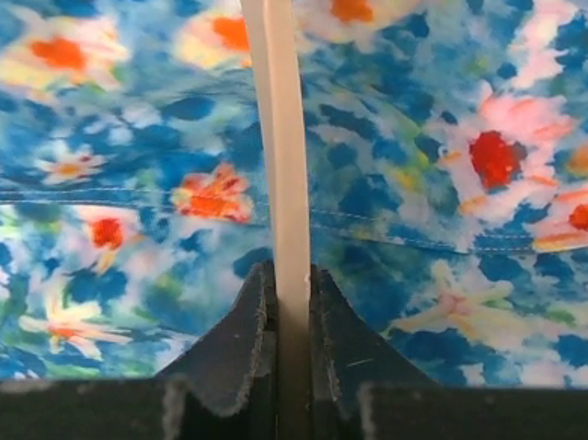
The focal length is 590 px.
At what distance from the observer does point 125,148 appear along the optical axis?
0.201m

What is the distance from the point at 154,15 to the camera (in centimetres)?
21.6

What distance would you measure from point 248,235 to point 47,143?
7.8 centimetres

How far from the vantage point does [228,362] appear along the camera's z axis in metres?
0.087

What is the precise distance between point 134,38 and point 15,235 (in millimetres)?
81

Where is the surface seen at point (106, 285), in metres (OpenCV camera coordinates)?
(-0.061, 0.021, 0.193)

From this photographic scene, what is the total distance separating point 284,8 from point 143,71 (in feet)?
0.305

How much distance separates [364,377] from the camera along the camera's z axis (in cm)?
8.1

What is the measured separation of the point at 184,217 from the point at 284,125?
6.5cm

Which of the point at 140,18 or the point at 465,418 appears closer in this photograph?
the point at 465,418

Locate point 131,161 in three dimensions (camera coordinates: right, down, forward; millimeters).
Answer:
(-55, -20, 200)

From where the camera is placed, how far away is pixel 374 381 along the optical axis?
79 mm

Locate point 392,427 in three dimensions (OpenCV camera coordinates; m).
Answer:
(0.005, 0.011, 0.033)

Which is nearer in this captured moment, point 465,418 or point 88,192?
point 465,418

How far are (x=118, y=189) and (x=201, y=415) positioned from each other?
16.8 cm

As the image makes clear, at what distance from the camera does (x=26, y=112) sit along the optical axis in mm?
197

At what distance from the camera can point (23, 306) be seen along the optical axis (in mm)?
198

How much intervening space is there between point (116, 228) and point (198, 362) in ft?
0.387

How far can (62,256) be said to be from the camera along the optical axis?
0.197 metres

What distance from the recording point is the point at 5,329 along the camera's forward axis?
199mm
